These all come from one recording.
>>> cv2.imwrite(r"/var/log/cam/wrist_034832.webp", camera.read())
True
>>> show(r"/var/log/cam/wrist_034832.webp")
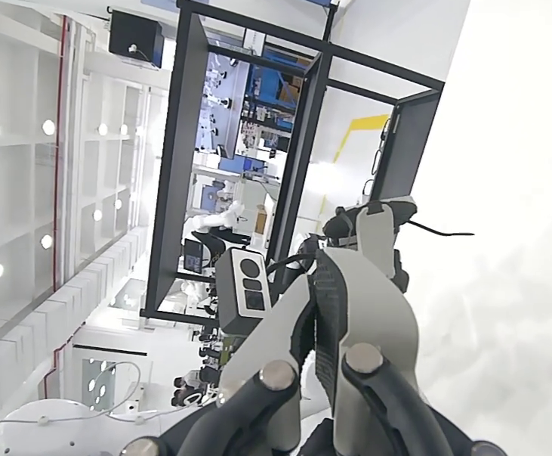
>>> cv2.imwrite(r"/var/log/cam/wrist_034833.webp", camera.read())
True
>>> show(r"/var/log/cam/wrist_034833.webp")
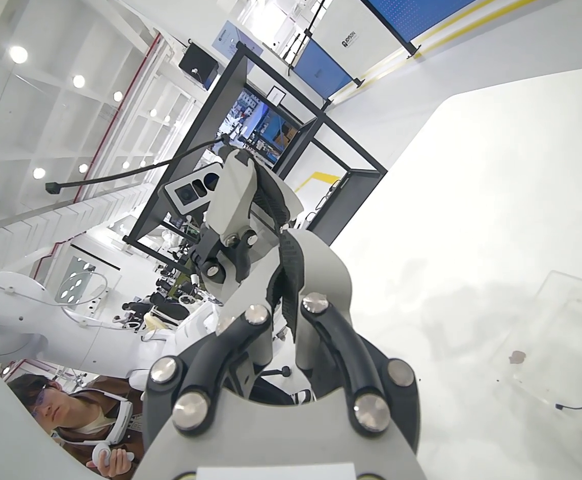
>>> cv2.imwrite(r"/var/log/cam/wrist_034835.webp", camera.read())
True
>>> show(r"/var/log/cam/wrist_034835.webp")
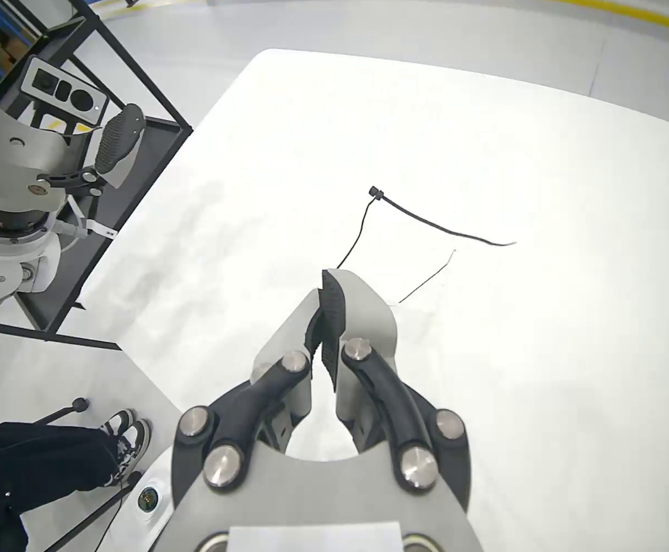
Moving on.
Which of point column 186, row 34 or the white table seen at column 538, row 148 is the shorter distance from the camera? the white table seen at column 538, row 148
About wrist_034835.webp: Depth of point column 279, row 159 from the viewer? Looks like 405 millimeters.
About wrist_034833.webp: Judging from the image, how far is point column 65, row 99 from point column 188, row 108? About 2152 millimeters.
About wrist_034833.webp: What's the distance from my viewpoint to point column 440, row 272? I'd say 322 millimeters.
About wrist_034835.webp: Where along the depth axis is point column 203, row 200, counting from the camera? Somewhere near 416 millimeters.
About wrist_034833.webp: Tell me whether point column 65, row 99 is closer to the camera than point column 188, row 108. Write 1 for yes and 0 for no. 1
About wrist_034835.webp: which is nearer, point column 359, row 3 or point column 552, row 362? Point column 552, row 362 is nearer.
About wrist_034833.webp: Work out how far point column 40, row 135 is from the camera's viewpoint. It's roughly 2728 millimeters from the lens.
